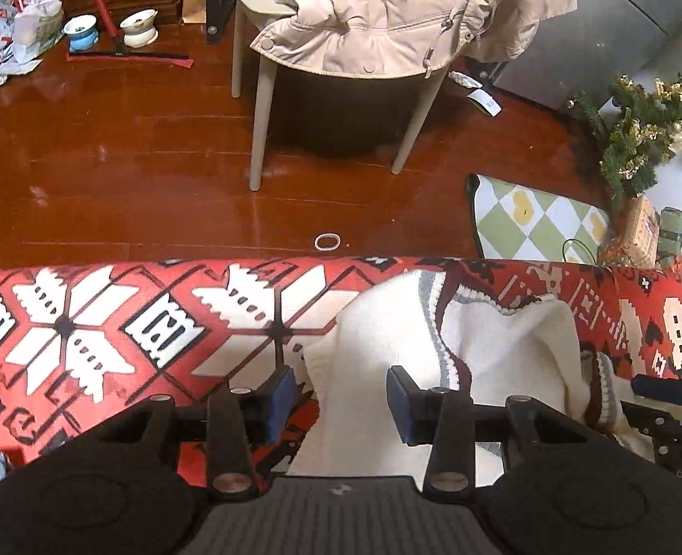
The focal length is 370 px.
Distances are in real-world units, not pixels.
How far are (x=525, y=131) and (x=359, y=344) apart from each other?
4.112ft

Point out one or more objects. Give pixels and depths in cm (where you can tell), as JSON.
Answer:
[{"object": "beige coat", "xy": [392, 9], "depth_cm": 43.0}, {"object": "checked mat", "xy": [536, 222], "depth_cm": 94.3}, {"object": "cream knit sweater", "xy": [491, 340], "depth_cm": 20.9}, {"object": "chair", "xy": [259, 93], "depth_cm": 55.2}, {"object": "red patterned blanket", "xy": [96, 321], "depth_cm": 17.8}, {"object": "hair tie", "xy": [328, 241]}]

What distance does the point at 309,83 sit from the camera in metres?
0.956

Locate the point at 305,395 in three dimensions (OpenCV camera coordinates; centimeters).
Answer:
(-1.9, 6.4, 19.2)

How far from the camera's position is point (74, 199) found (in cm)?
70.7

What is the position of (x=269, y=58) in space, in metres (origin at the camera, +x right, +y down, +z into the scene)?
(-0.103, -0.319, 0.459)

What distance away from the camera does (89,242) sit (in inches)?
26.92

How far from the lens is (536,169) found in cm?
104.9

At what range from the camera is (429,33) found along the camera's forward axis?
17.37 inches

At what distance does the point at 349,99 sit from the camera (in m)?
0.963

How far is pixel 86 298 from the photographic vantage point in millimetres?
180

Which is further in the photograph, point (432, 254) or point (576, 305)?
point (432, 254)

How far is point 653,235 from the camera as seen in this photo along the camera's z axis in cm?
81.0

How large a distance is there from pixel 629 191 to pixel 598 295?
3.757 feet

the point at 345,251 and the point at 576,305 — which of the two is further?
the point at 345,251

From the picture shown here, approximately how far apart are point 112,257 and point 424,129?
2.886ft

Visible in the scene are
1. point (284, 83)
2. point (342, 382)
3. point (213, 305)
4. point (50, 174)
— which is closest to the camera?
point (342, 382)

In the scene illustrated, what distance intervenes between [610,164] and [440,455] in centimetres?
128.2
